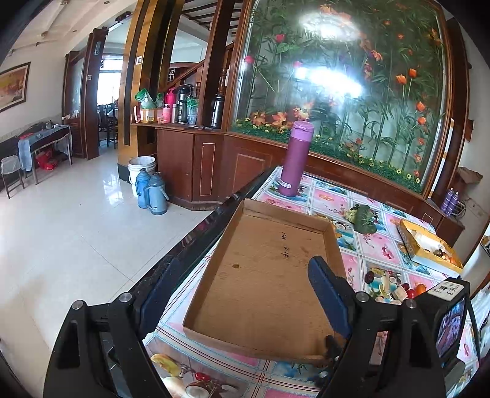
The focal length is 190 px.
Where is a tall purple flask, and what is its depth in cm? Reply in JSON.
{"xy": [294, 159], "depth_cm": 50.5}
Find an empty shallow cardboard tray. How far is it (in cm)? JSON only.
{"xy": [269, 275], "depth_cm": 28.6}
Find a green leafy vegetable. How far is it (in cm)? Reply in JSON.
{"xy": [363, 219], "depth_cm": 43.9}
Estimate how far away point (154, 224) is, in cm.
146.6
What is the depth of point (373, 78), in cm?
88.5
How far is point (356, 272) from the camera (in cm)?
31.7
